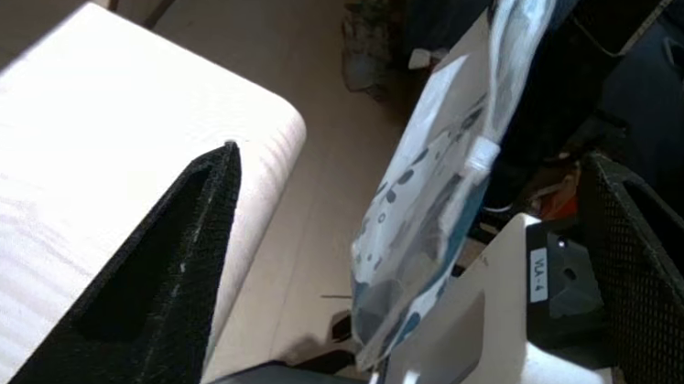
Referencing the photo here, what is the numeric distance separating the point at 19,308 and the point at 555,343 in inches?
11.06

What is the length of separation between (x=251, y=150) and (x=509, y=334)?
226 mm

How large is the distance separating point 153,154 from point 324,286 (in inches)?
37.22

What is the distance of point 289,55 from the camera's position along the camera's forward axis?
1713 millimetres

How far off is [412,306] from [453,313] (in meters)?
0.249

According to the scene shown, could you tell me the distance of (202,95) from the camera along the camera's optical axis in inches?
18.43

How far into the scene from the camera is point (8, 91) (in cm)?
39.9

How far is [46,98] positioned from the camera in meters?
0.408

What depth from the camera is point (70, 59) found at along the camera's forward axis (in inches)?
17.21

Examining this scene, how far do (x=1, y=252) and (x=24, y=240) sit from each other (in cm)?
1.4

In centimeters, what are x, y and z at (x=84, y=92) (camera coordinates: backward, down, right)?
(-42.4, -6.9, -17.8)

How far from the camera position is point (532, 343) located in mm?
326

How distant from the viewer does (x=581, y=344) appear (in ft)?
1.032

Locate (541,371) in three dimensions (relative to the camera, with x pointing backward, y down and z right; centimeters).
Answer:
(-31.9, 9.6, 10.7)

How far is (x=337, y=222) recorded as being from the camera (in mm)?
1444

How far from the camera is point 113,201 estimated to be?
0.379m

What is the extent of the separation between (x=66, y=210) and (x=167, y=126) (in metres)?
0.100

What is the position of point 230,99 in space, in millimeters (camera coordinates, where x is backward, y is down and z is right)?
(-479, -73, -88)
